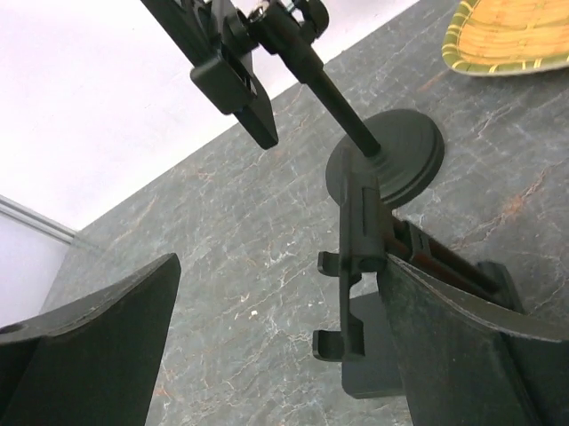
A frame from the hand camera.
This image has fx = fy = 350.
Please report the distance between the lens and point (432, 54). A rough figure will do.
About 0.36 m
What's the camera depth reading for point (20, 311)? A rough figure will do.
About 0.74 m
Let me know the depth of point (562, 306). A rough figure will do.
About 0.19 m
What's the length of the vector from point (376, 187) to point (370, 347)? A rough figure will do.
About 0.13 m
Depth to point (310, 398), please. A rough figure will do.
About 0.25 m
